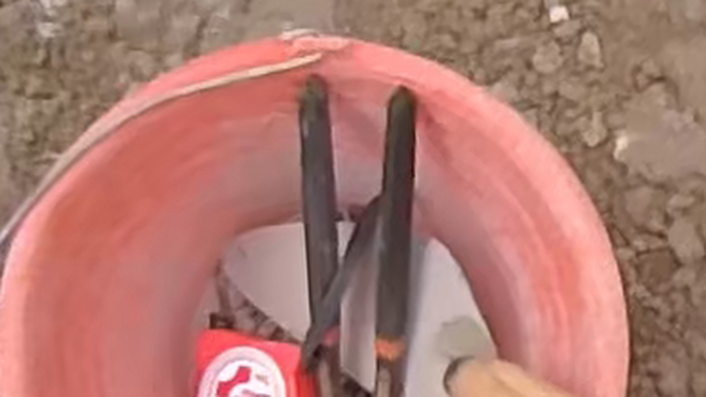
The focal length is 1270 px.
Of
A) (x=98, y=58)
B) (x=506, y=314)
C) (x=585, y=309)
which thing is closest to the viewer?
(x=585, y=309)

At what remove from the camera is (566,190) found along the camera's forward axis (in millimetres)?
499

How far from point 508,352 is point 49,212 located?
0.22 meters

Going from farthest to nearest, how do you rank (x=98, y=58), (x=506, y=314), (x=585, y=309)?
(x=98, y=58) > (x=506, y=314) > (x=585, y=309)

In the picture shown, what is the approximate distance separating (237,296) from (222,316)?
13 mm

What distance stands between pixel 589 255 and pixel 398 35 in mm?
231

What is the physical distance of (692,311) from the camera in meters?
0.64

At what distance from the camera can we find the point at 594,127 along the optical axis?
667 millimetres

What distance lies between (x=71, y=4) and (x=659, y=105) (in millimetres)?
323

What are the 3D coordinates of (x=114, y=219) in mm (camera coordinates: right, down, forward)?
(-101, 9, 548)

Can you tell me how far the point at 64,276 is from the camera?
52.9cm

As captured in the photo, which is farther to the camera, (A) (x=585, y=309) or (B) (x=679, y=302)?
(B) (x=679, y=302)

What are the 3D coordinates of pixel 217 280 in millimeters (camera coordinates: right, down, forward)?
(-69, 42, 654)

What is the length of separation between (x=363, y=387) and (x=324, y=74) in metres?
0.17

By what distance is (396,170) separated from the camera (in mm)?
530

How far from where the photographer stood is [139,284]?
0.58 metres

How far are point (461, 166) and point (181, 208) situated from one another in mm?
135

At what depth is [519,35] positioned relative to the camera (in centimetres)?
68.5

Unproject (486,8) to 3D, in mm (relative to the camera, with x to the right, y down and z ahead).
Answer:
(72, -102, 689)

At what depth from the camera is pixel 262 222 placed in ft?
2.15

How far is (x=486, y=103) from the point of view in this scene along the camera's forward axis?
51.1 cm
